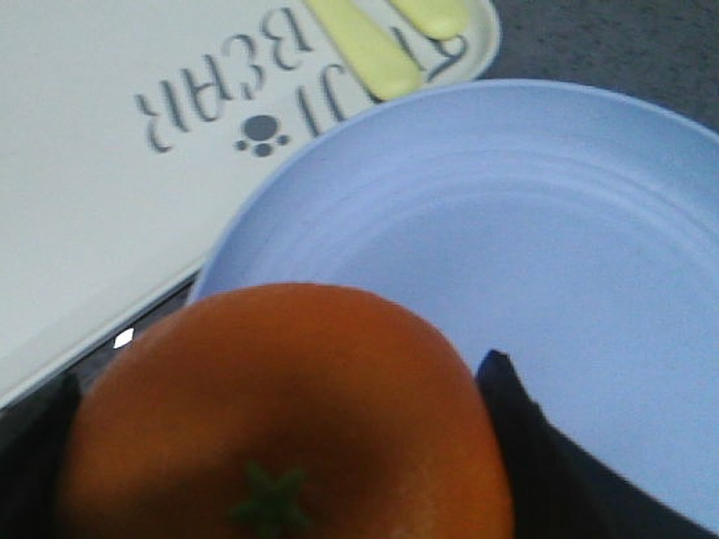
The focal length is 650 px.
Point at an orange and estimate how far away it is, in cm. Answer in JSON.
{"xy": [323, 387], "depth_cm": 8.6}
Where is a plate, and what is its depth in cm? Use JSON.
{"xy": [538, 217], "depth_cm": 24.3}
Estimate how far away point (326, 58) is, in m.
0.270
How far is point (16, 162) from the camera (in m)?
0.255
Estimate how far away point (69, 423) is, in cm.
9.8
